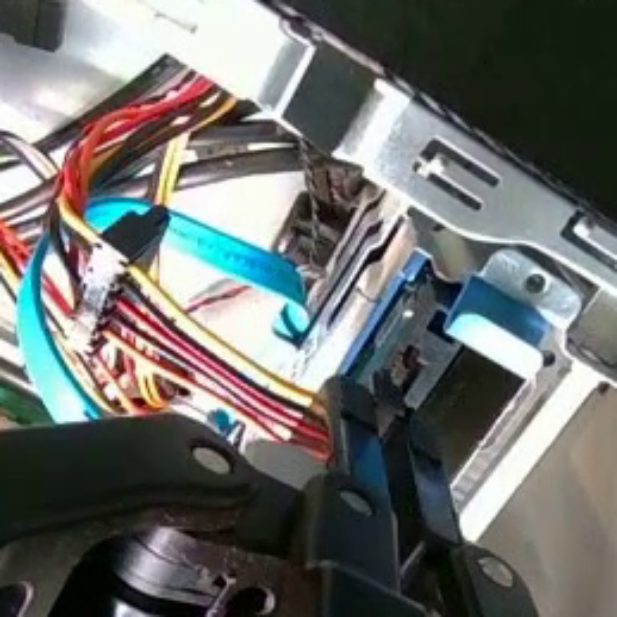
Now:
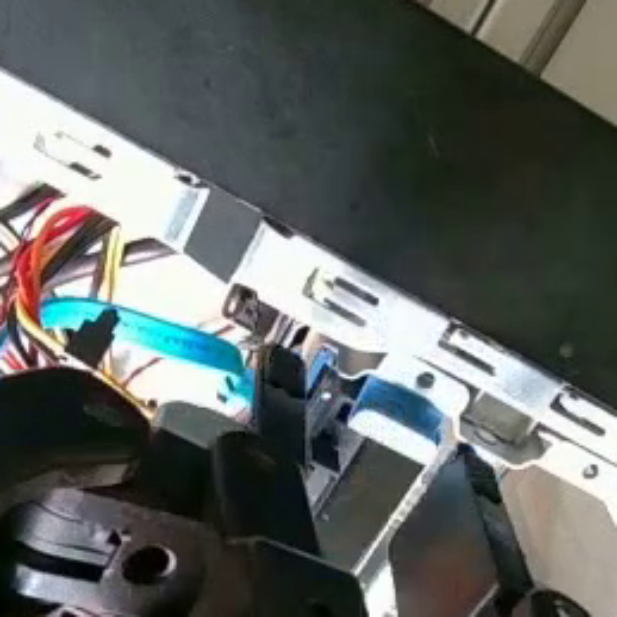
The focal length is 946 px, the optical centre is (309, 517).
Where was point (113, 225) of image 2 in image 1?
[171, 135]
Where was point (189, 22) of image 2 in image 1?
out of view
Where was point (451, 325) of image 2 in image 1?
[577, 212]
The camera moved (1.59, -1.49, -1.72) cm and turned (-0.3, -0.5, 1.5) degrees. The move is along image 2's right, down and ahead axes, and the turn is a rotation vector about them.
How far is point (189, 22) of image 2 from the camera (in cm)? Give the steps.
Same point in image 1: out of view, so can't triangulate
Depth: about 12.9 cm
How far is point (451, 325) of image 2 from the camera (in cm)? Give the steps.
Same point in image 1: (577, 212)
Lens distortion: small
With the camera's turn undone = (577, 212) rotated by (0.3, 0.5, -1.5) degrees = (578, 199)
Disparity in x = 578 - 451 = 127 px
Pixels from centre = 578 - 309 = 269 px
Depth = (focal length * move right - pixels from centre * move ahead) / disparity = (946 * 1.59 - 269 * (-1.72)) / 127 = (1504.14 - (-462.68)) / 127 = 1966.82 / 127 = 15.5 cm
